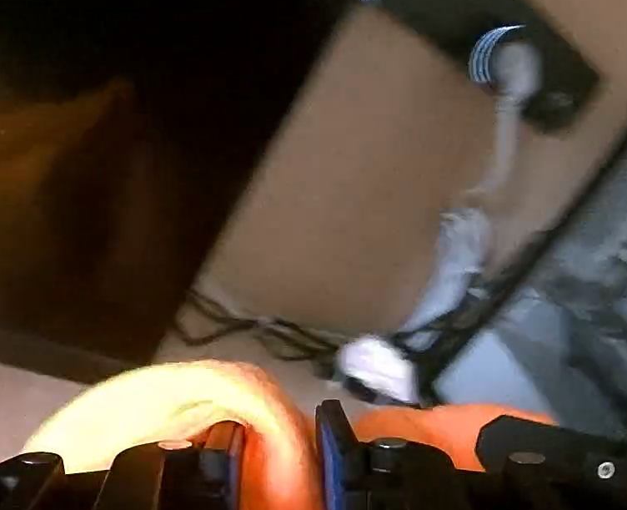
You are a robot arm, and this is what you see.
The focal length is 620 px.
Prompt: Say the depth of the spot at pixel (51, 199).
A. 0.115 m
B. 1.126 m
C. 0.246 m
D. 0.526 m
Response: C.

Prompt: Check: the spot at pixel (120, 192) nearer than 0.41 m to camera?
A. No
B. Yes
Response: B.

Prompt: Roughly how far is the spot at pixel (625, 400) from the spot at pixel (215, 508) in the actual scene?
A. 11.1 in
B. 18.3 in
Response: B.

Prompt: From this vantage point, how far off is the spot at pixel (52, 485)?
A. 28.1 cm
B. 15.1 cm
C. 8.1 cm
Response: C.

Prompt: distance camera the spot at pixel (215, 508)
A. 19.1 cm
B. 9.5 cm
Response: B.

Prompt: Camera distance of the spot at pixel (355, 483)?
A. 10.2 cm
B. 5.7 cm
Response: A.

